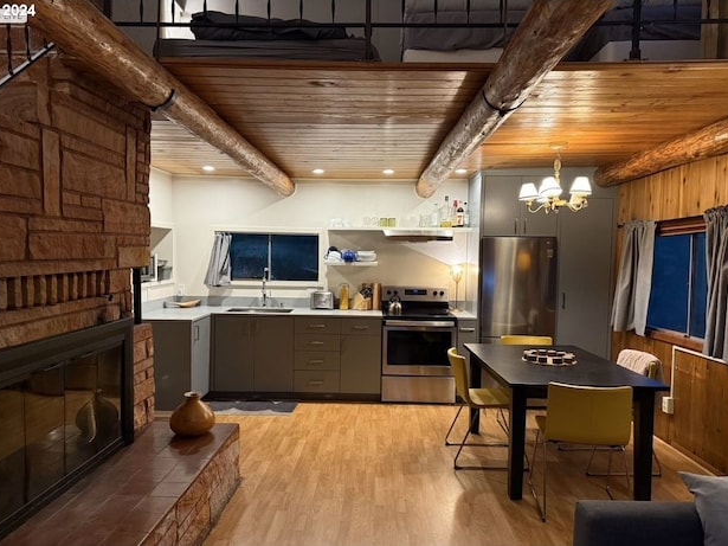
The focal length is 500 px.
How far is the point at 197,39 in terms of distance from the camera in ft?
9.11

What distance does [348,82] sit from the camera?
8.58 ft

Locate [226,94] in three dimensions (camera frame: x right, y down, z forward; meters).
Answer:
(-0.79, -1.03, 2.84)

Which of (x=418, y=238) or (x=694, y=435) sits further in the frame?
(x=418, y=238)

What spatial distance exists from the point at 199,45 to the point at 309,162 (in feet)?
7.19

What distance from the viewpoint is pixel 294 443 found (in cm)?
405

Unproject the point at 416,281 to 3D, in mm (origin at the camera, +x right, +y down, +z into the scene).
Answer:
(618, 99, 5887)

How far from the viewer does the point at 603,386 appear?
2.97 metres

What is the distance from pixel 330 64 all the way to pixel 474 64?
0.71 metres

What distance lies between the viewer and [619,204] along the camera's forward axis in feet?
16.4

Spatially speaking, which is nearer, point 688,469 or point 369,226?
point 688,469

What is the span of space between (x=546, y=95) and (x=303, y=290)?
3.77 m

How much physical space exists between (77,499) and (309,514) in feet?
4.13

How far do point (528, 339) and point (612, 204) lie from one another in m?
1.75

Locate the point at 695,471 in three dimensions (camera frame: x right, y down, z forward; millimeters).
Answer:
(2404, 1443, 3607)

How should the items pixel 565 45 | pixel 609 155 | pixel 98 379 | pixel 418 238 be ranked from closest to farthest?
pixel 565 45 → pixel 98 379 → pixel 609 155 → pixel 418 238

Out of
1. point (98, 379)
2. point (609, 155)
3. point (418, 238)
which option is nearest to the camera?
point (98, 379)

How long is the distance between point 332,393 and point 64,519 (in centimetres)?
334

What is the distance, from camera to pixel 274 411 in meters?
4.88

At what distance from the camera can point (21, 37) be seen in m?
2.30

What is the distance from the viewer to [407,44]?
298 centimetres

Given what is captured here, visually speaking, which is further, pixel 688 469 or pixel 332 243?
pixel 332 243

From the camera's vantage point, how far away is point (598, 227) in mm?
5077
